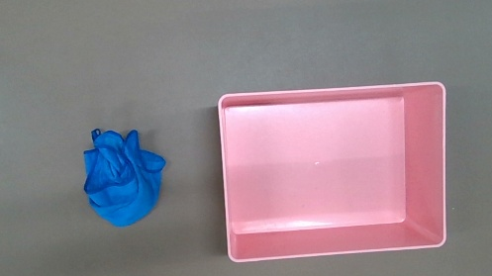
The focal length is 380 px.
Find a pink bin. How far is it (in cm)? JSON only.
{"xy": [335, 170], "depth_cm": 64.4}
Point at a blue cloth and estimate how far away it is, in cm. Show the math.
Location: (124, 172)
Edge pixels: (122, 226), (125, 139)
Size in pixels = √((125 - 122)² + (226 - 139)²) = 87 px
Real size ≈ 14.2 cm
Depth = focal length · real size / size in pixels = 380 · 14.2 / 87 = 62.0 cm
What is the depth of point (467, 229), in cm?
65.9
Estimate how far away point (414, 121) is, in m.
0.613
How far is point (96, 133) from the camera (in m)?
0.626
